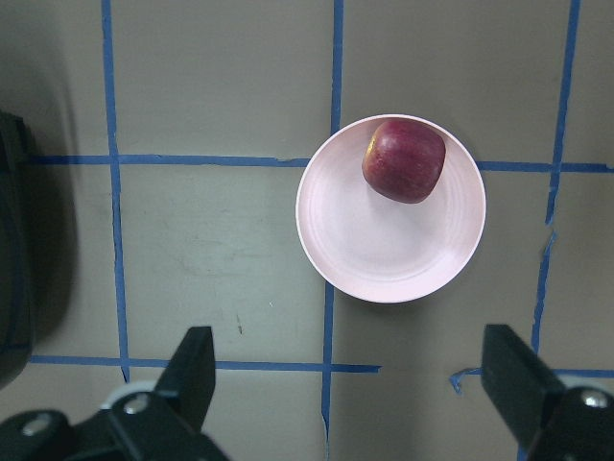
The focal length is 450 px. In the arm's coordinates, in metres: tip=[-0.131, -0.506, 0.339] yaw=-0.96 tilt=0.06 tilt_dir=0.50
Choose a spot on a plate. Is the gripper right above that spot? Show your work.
Plate: pixel (385, 250)
Going straight down, the gripper lands at: (330, 219)
Error right in the image ~ 0.061 m
Error up in the image ~ -0.035 m
Image right, in the arm's axes = (cos(yaw), sin(yaw)) = (cos(-0.96), sin(-0.96)) = (0.574, -0.819)
Image up, in the arm's axes = (-sin(yaw), cos(yaw)) = (0.819, 0.574)
Move = error right * image right + error up * image up = 0.061 * (0.574, -0.819) + (-0.035) * (0.819, 0.574) = (0.006, -0.070) m
New position = tip + move = (-0.131, -0.506) + (0.006, -0.070) = (-0.125, -0.576) m
Length of the move = sqrt(0.006**2 + (-0.070)**2) = 0.070 m
Lined up (within 0.02 m)? 0.070 >= 0.02, so no
